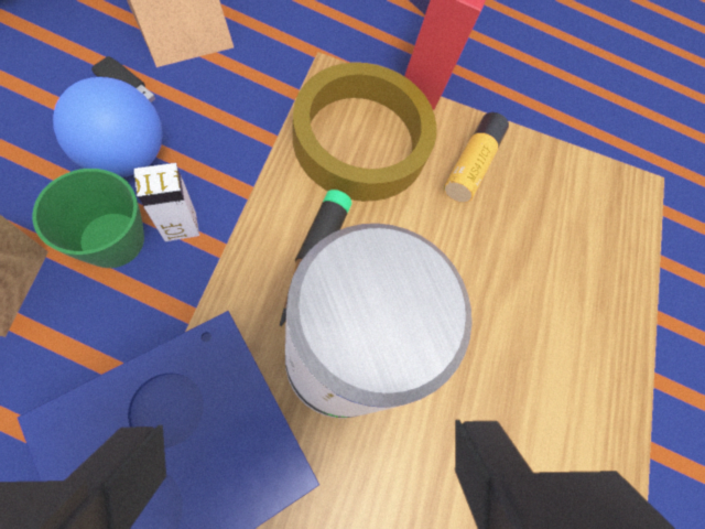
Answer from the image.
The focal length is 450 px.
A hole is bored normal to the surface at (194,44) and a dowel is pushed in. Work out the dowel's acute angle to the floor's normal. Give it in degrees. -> 46
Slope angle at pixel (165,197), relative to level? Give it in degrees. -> 89
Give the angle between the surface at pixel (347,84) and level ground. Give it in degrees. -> 90
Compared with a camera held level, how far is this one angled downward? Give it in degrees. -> 68
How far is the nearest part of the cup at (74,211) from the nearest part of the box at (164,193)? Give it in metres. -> 0.005
